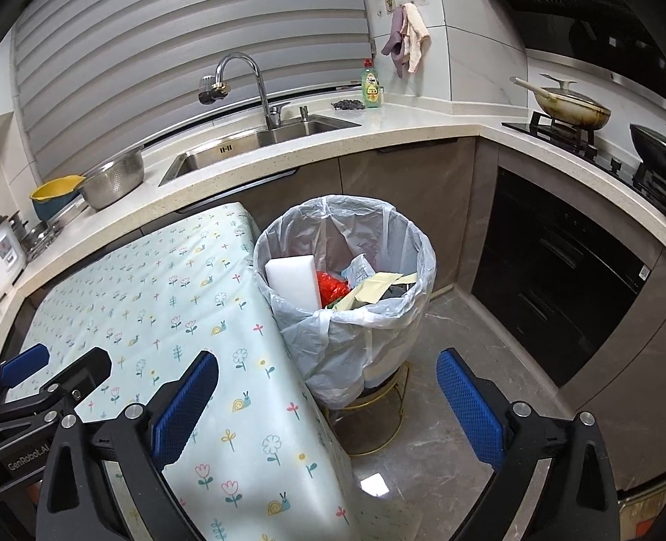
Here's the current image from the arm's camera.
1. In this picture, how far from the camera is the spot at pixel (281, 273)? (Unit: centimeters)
38.3 cm
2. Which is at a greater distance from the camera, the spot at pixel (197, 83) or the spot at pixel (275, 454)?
the spot at pixel (197, 83)
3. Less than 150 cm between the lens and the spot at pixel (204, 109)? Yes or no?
yes
